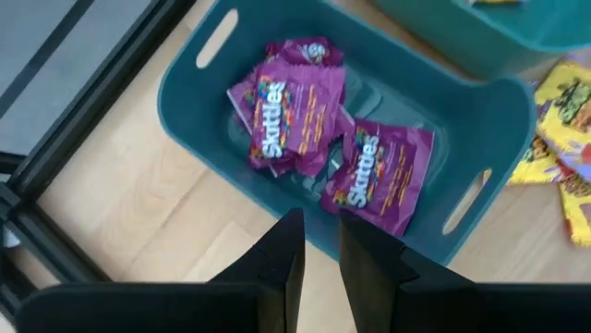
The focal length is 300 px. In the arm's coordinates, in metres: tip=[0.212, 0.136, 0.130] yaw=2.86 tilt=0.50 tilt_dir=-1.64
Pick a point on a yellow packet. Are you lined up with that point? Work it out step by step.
Yellow packet: pixel (575, 188)
Spot straight below the gripper: (330, 215)
Error right in the image: about 0.183 m
Error up in the image: about 0.019 m
Image right, in the arm's axes = (cos(yaw), sin(yaw)) = (cos(2.86), sin(2.86)) = (-0.961, 0.278)
Image up, in the arm's axes = (-sin(yaw), cos(yaw)) = (-0.278, -0.961)
Move = error right * image right + error up * image up = 0.183 * (-0.961, 0.278) + 0.019 * (-0.278, -0.961) = (-0.181, 0.033) m
Target = tip + move = (0.212, 0.136) + (-0.181, 0.033) = (0.031, 0.169) m
Length of the move = sqrt((-0.181)^2 + 0.033^2) = 0.184 m
Lined up (within 0.02 m)? 0.184 >= 0.02, so no
